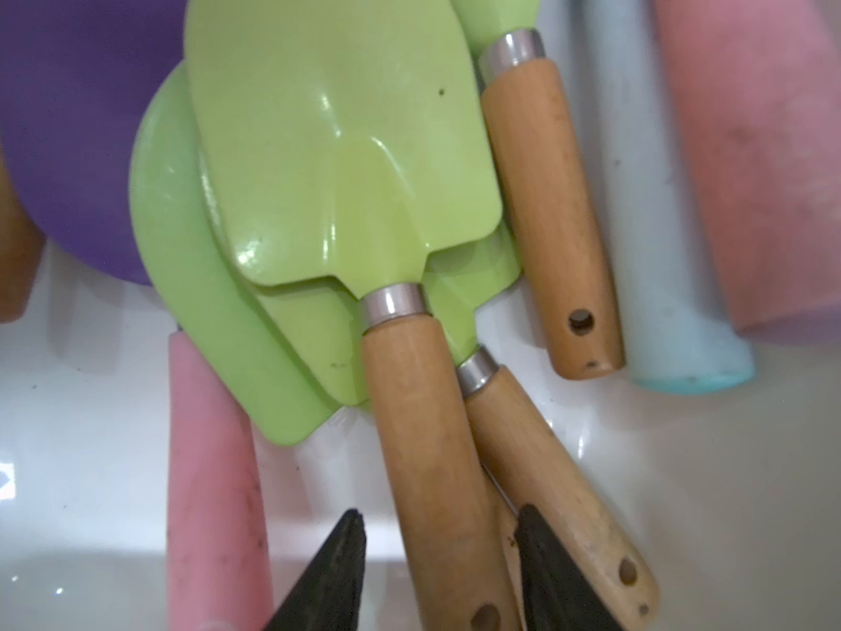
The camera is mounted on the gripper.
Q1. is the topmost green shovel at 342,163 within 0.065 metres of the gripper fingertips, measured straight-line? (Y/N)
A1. N.

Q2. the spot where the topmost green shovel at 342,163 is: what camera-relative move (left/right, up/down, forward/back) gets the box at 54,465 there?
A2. 0.098 metres right; 0.079 metres up; 0.024 metres back.

